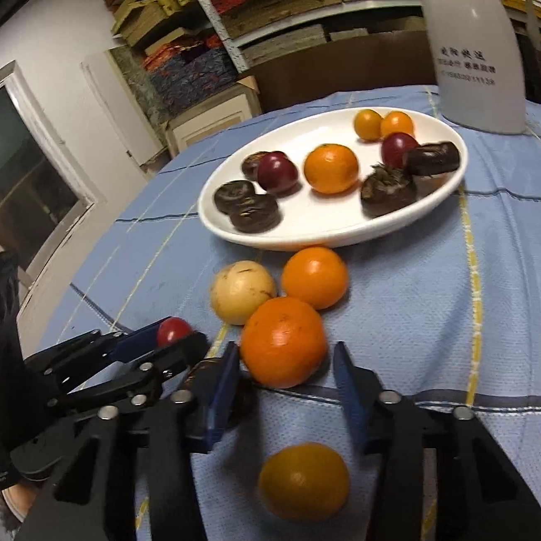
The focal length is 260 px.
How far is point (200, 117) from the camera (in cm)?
109.0
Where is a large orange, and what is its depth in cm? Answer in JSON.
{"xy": [284, 341], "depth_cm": 10.9}
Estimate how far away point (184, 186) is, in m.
0.40
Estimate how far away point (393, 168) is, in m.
0.16
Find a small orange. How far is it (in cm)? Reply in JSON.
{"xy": [304, 481], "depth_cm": 6.8}
